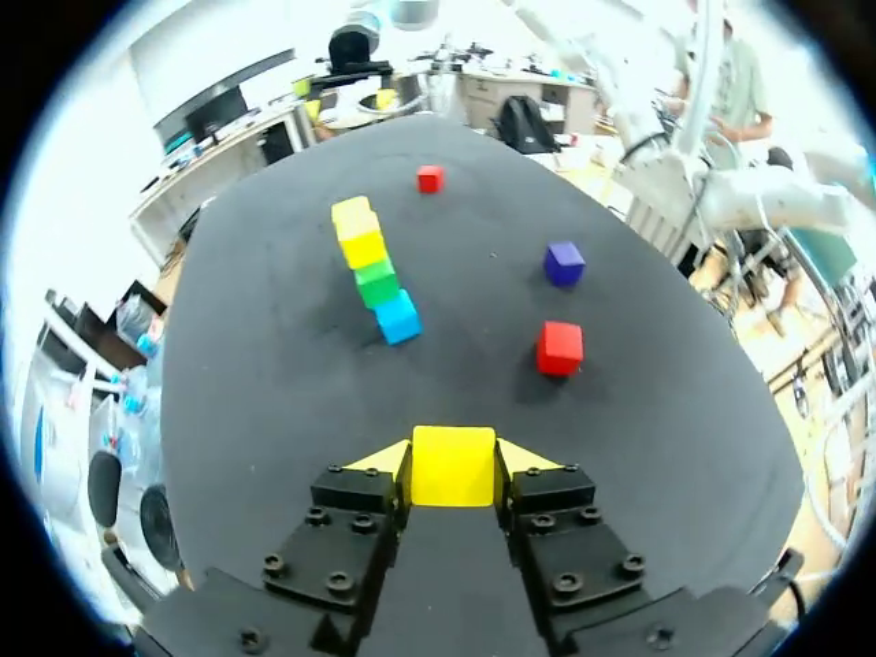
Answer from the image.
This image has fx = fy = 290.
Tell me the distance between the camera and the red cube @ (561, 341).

21.1 cm.

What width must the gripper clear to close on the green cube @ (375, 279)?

3.1 cm.

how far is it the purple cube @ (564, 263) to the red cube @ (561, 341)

8.8 cm.

